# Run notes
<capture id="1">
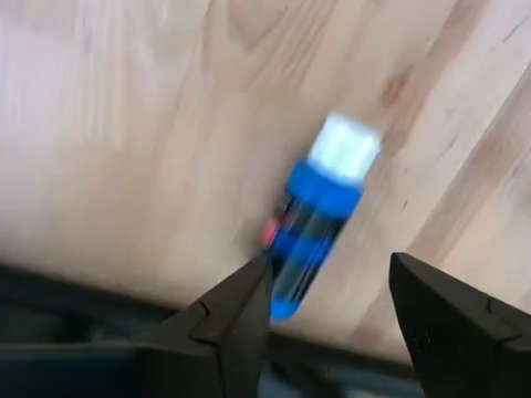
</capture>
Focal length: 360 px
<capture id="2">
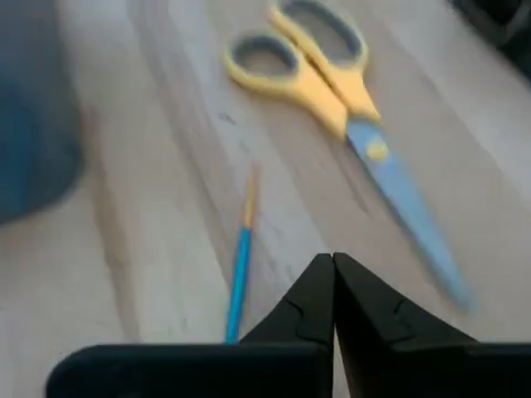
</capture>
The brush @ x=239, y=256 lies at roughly 160 mm from the camera.
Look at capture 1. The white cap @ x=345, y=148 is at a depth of 169 mm.
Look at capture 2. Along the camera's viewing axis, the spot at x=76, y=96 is 214 mm out.
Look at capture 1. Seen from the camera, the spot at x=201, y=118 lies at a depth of 173 mm.
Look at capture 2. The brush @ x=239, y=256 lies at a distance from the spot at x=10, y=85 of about 178 mm.
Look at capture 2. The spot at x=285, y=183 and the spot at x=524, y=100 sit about 133 mm from each other.
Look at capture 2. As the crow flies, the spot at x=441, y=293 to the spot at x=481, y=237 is 33 mm.
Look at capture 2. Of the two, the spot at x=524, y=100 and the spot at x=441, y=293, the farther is the spot at x=524, y=100.
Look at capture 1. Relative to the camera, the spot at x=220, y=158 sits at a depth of 183 mm.
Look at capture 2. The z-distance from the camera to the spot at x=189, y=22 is 229 mm.
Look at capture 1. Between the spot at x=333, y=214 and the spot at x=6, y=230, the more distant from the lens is the spot at x=6, y=230.
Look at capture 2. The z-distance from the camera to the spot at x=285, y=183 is 174 mm.
